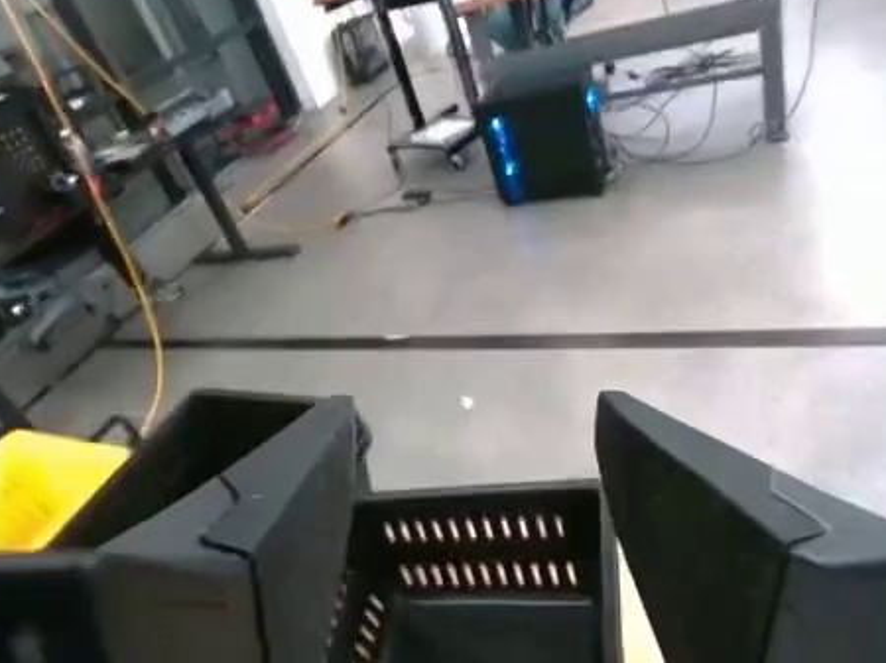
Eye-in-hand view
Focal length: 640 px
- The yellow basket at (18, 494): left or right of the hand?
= left
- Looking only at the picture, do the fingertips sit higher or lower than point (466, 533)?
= higher
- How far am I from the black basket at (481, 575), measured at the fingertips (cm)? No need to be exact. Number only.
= 18
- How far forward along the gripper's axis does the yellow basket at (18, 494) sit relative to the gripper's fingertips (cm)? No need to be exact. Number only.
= 21
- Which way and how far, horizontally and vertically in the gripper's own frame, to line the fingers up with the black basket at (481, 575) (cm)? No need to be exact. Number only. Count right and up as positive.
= [1, -14]
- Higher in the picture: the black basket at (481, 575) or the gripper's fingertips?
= the gripper's fingertips
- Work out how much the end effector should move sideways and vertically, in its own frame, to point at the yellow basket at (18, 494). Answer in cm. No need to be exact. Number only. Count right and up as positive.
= [-24, -17]
